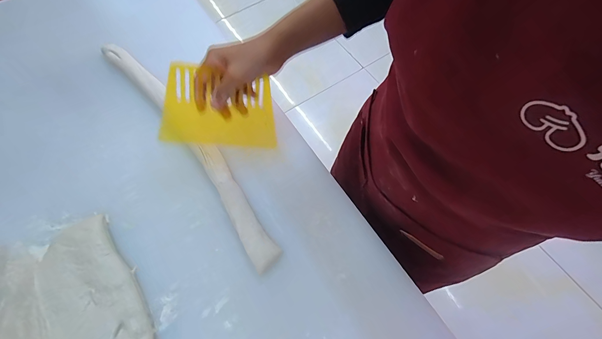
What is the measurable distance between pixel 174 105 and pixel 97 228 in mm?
225

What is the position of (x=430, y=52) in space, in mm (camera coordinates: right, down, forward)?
(90, -81, 202)

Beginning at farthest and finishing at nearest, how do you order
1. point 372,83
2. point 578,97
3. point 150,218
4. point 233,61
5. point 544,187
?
point 372,83
point 150,218
point 233,61
point 544,187
point 578,97

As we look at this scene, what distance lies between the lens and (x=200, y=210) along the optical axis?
0.446 m

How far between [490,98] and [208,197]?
0.389 m

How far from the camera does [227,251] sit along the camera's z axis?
1.375 feet

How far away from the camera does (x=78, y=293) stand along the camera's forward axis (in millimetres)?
385

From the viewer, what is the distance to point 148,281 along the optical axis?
0.409 metres

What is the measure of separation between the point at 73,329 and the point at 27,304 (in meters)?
0.069

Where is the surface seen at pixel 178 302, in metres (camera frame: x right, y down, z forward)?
(-0.166, 0.182, 0.397)

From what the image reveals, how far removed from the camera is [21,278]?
0.388m

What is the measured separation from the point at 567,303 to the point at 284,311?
13.50 inches

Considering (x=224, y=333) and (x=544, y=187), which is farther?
(x=224, y=333)

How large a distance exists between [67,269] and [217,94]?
0.315 metres

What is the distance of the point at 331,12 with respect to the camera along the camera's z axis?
1.235 feet

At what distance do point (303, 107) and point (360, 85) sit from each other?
305 mm

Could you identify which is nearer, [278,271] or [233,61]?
[233,61]

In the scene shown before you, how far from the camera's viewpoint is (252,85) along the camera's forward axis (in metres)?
0.389

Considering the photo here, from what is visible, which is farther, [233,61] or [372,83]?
[372,83]

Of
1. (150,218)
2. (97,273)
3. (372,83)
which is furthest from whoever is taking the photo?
(372,83)

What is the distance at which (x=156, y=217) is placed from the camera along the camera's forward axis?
1.452 ft

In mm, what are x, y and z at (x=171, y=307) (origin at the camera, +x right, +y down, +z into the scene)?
(-176, 187, 396)

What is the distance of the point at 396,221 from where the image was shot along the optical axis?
0.423 m
